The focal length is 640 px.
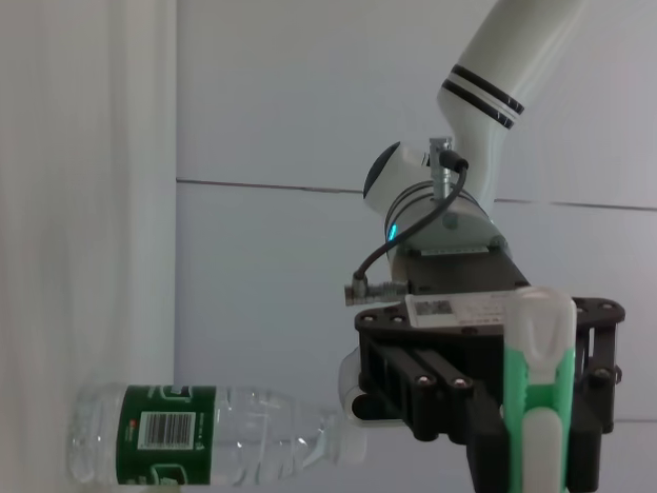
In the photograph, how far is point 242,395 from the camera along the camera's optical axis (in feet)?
1.311

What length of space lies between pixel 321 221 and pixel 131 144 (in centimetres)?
37.8

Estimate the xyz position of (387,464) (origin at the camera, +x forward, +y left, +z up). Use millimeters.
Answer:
(861, -80, -293)

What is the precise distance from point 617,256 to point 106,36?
0.749 m

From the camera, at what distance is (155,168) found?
2.125 feet

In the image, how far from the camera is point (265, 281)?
887mm

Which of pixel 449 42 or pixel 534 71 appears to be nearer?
pixel 534 71

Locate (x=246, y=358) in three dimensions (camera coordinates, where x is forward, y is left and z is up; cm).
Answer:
(92.3, 11.8, -16.2)

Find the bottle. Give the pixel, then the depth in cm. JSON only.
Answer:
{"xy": [203, 449], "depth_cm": 37.6}

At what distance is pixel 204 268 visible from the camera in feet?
2.874

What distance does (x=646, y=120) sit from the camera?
851 millimetres

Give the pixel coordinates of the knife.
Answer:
[539, 352]

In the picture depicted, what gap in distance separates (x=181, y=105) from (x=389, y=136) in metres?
0.266

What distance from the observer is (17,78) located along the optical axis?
27.6 cm

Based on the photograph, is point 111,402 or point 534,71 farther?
point 534,71

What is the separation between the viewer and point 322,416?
0.411 meters

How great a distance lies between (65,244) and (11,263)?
7.8cm

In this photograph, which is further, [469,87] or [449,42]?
[449,42]

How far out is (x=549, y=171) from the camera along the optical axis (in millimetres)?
861
